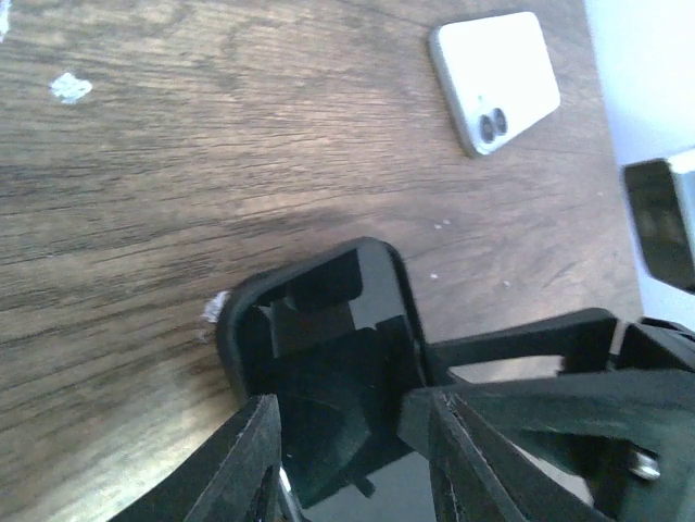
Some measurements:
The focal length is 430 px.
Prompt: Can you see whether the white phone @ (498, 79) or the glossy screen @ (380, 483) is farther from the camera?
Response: white phone

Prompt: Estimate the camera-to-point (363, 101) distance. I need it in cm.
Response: 17.7

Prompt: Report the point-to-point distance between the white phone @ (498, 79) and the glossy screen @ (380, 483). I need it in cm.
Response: 22.7

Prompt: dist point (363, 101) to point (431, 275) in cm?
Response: 8.2

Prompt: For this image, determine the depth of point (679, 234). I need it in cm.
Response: 12.8

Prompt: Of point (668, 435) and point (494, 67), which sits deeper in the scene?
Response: point (494, 67)

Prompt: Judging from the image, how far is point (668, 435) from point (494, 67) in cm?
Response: 21.7

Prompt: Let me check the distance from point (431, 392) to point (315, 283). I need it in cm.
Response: 4.9

